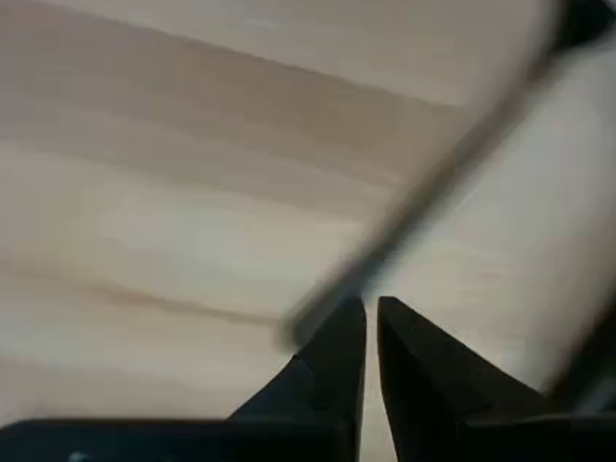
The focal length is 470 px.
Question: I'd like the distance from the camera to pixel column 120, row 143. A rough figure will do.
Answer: 16 centimetres.

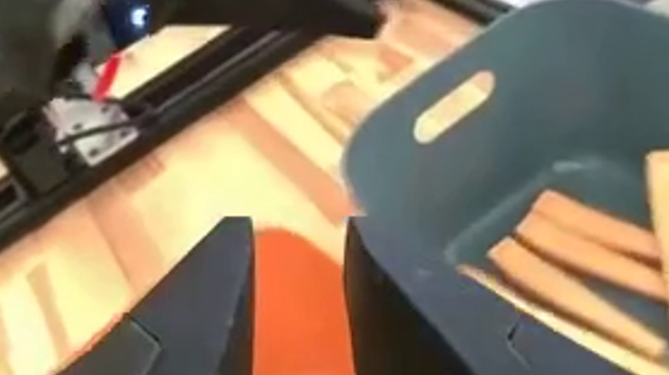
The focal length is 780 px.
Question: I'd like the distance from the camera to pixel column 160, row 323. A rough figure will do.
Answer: 7 centimetres.

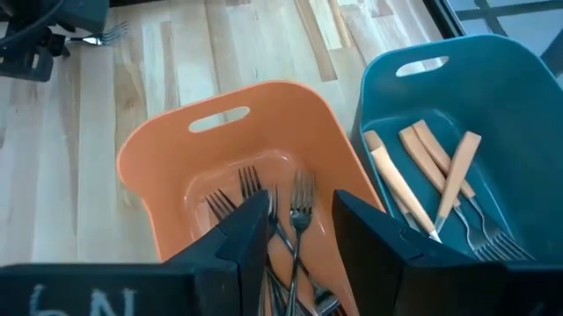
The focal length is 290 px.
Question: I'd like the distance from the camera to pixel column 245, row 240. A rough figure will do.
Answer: 7 centimetres.

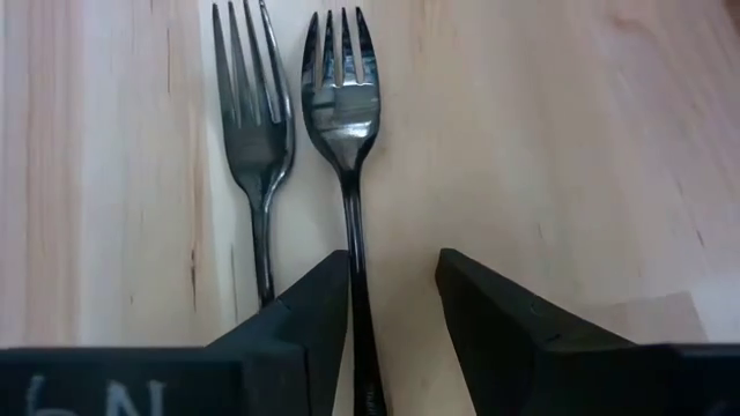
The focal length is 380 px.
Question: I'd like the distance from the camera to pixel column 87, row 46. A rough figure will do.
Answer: 11 centimetres.

